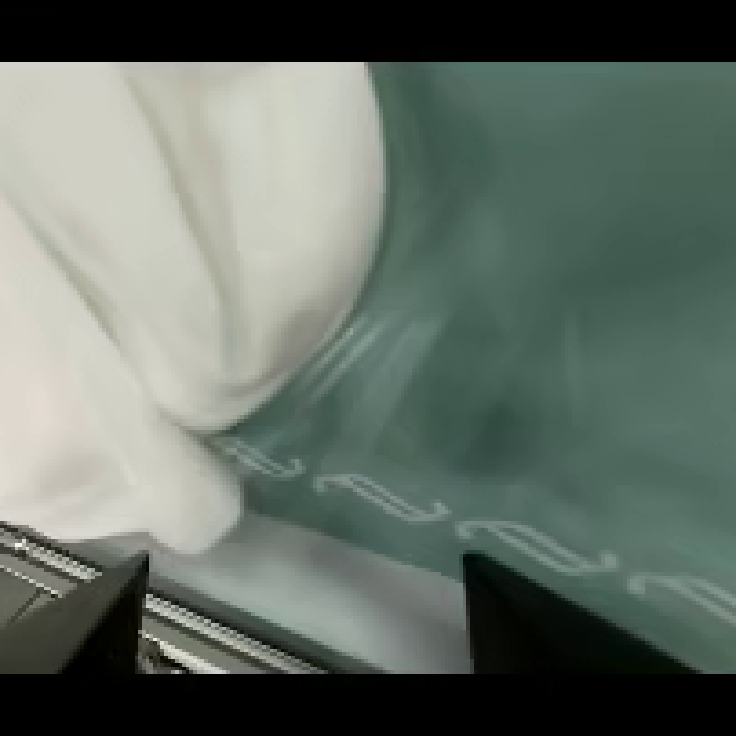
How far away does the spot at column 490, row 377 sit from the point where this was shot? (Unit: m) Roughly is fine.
0.18 m
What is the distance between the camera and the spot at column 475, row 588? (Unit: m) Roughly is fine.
0.19 m
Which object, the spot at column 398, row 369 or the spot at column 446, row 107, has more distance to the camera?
The spot at column 398, row 369
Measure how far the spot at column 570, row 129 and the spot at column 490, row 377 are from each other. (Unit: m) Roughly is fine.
0.06 m
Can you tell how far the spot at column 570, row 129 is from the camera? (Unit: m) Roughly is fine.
0.14 m
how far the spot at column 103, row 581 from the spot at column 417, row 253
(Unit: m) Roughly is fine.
0.09 m
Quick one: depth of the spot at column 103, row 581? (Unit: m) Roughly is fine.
0.17 m
